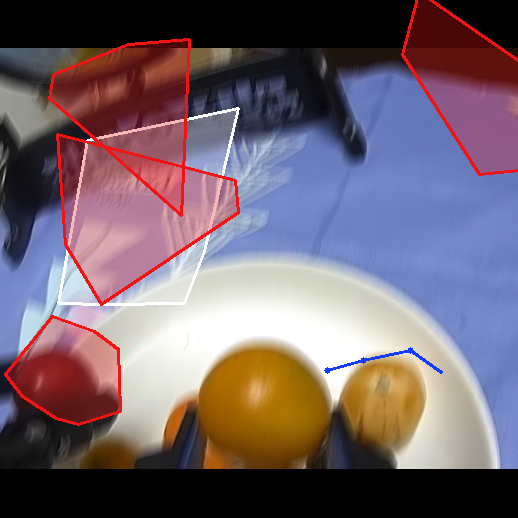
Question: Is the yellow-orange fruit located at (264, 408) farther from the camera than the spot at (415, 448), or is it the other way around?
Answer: The spot at (415, 448) lies farther out.

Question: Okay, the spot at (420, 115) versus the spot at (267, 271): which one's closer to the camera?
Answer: I'd say the spot at (267, 271).

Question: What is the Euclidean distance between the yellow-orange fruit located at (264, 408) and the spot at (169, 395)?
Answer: They're about 148 mm apart.

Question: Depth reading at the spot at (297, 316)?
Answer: Maybe 233 mm.

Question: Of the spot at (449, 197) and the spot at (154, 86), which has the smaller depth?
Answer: The spot at (449, 197) is nearer.

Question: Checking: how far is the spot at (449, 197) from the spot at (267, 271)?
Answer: My estimate is 168 mm.

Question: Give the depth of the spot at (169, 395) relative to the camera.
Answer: Somewhere near 225 mm.

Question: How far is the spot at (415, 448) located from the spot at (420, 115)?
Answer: Looks like 347 mm.

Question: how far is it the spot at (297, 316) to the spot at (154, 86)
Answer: About 275 mm apart.

